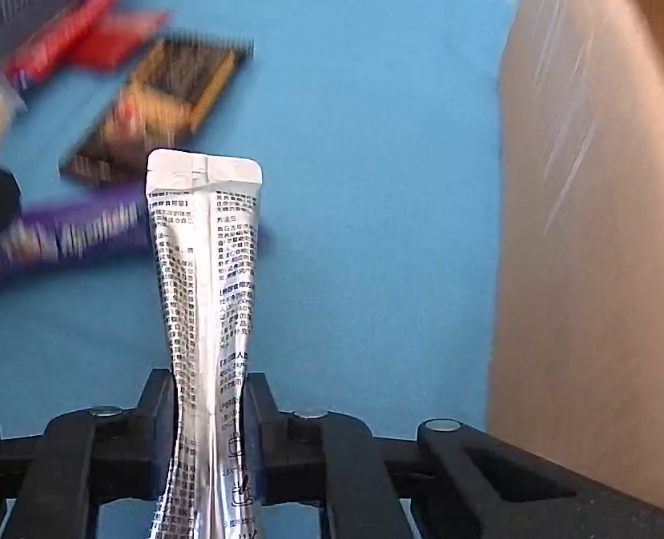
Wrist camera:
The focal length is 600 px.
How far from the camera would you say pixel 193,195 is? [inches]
Depth: 6.2in.
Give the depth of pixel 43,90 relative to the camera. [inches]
Looks like 11.7in.
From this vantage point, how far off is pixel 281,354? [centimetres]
I'd estimate 21.6cm.
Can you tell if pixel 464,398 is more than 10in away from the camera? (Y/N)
N.
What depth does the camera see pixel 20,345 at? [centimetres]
Looks like 20.2cm.
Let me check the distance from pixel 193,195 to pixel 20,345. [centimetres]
That's roughly 10.4cm.
